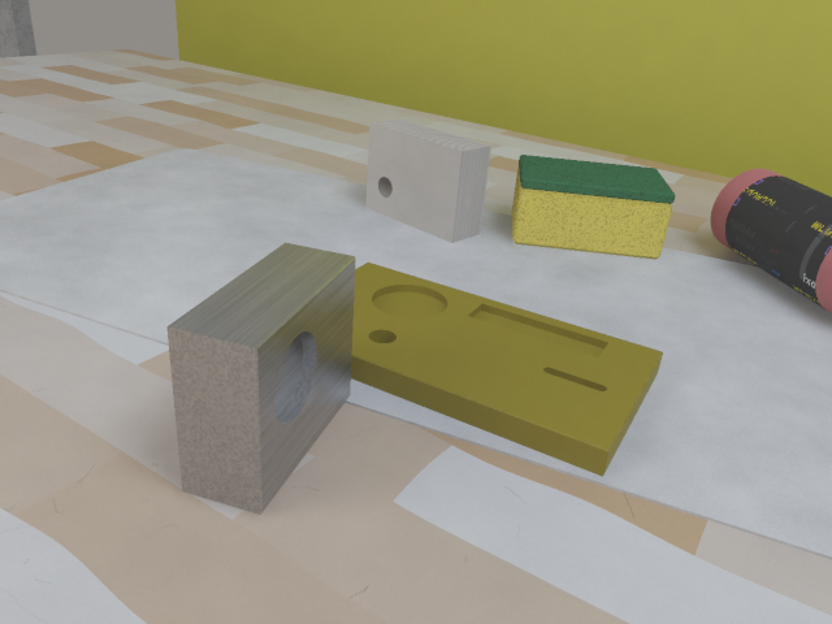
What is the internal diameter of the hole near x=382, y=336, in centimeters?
About 1 cm.
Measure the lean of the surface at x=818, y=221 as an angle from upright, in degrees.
About 47°.
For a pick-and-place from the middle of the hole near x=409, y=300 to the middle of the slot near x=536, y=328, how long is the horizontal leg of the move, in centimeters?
About 6 cm.
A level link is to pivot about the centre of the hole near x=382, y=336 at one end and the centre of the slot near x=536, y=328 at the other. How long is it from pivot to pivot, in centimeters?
About 7 cm.
